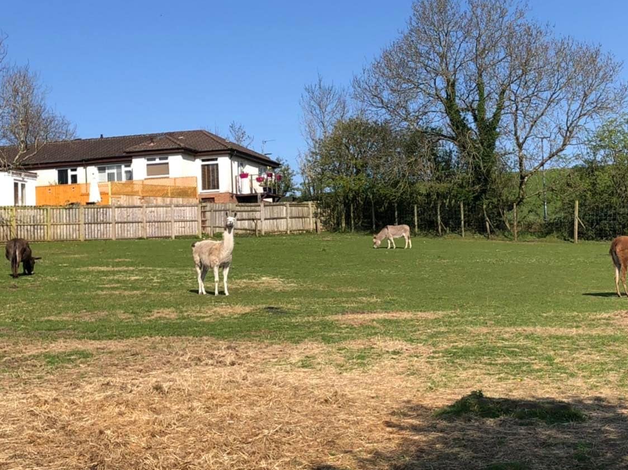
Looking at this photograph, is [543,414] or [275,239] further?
[275,239]

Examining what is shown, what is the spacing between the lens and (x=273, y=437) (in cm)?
575

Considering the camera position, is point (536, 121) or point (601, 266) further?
point (536, 121)

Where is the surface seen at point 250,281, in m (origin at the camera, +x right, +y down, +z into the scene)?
(-1.70, 1.25, 19.80)

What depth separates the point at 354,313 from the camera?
13.7m

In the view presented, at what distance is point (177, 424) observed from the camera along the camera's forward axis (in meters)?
6.07

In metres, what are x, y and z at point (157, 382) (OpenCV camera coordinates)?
(-1.63, 1.54, 7.75)

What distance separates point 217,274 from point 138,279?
3.73m

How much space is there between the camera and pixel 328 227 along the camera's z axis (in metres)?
46.7

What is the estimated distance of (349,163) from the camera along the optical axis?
49.4 m

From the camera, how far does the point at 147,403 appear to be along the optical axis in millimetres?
6767

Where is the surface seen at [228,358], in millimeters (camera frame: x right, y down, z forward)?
(-1053, 1535, 9170)

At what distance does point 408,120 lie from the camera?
41.5 m

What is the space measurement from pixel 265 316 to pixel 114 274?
31.3 ft

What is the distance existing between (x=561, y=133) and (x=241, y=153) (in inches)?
955

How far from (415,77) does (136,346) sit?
33.8 metres

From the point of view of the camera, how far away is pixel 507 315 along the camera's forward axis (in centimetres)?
1307

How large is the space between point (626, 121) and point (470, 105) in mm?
8350

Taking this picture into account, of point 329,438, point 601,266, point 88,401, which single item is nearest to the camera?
point 329,438

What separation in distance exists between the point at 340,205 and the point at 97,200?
14590mm

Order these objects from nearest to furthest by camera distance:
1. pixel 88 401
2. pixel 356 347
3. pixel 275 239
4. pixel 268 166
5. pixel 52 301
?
pixel 88 401 < pixel 356 347 < pixel 52 301 < pixel 275 239 < pixel 268 166

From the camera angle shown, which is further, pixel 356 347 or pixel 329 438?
pixel 356 347

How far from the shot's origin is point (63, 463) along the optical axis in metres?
5.27
